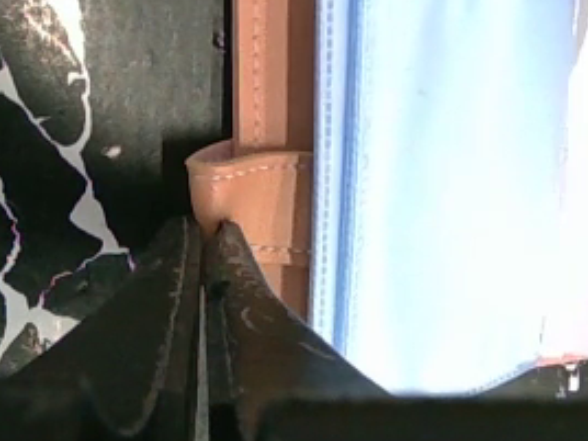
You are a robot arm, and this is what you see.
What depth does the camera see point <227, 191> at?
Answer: roughly 14.1 centimeters
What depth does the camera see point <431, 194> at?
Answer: roughly 15.5 centimeters
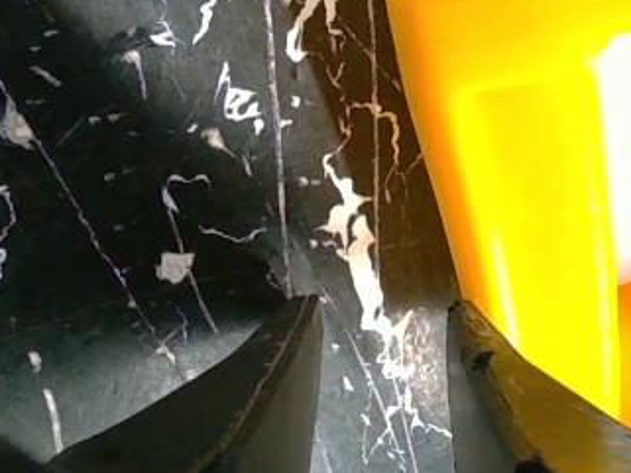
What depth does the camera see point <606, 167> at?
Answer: roughly 11.4 centimeters
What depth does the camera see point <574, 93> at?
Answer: roughly 10.4 centimeters
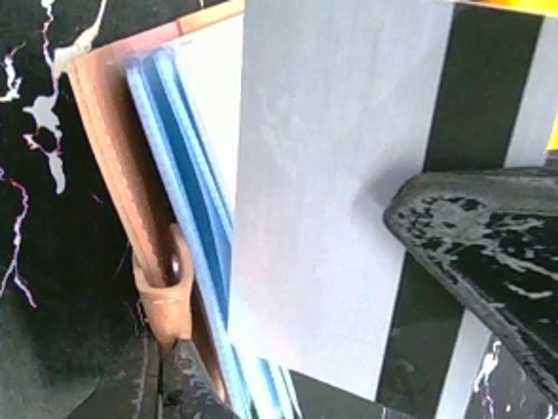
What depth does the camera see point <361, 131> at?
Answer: roughly 13.5 centimeters
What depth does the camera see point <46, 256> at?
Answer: roughly 19.4 centimeters
